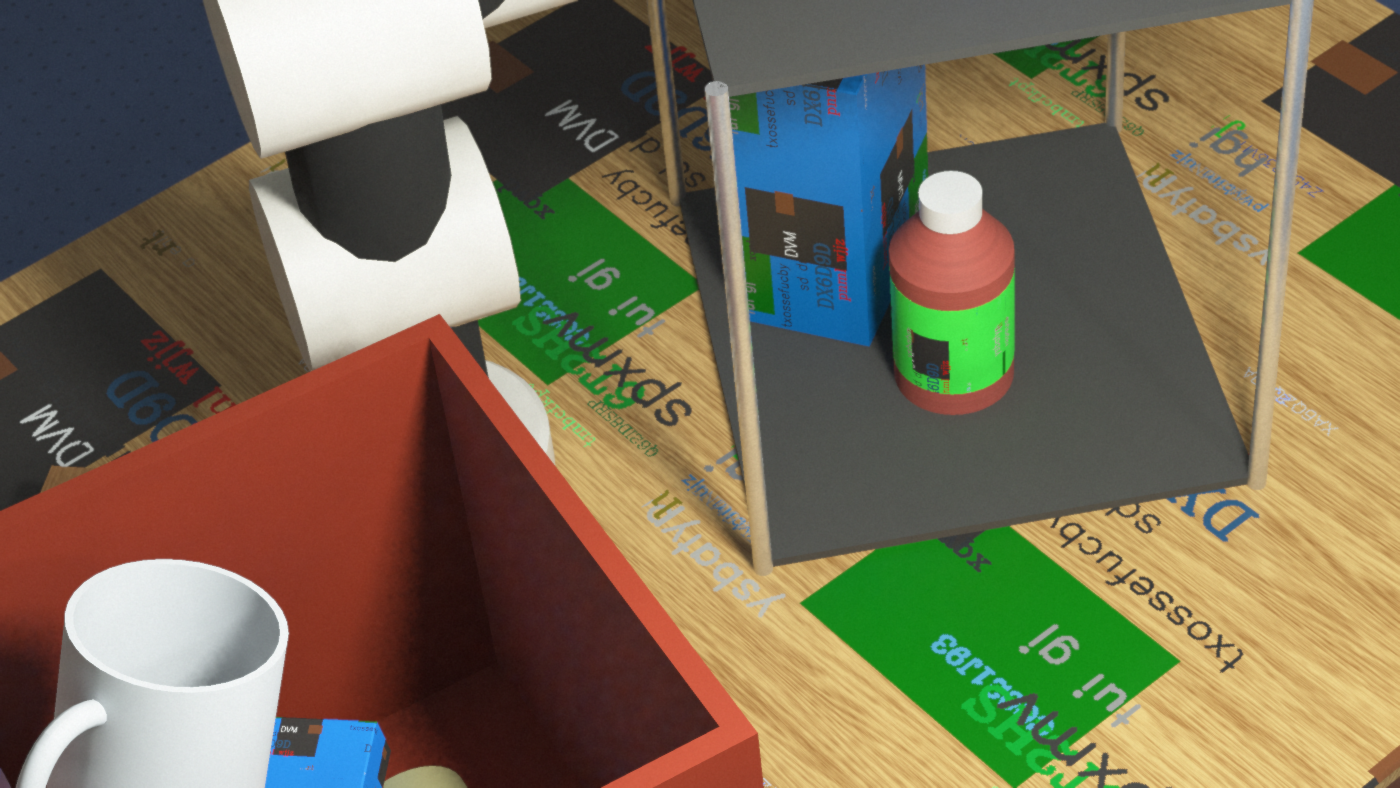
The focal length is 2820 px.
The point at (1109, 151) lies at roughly 1.53 m from the camera.
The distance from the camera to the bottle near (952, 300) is 1.35 m.
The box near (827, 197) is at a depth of 1.38 m.
